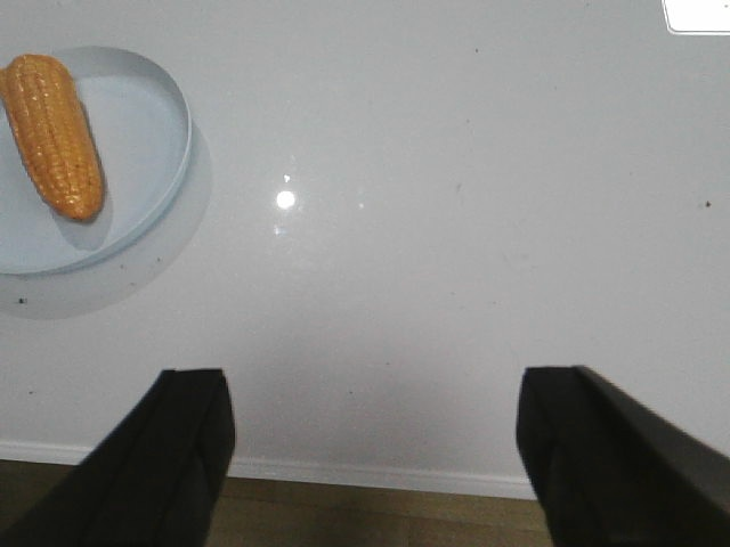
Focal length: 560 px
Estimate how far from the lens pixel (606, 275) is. 33.7 centimeters.
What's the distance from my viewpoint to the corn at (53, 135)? 37.0 centimeters.
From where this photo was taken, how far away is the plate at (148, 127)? 41.5 centimeters.
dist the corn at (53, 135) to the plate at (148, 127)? 6.6 centimeters.
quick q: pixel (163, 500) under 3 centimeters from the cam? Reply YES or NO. NO.
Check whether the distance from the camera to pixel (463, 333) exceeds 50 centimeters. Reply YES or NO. NO.
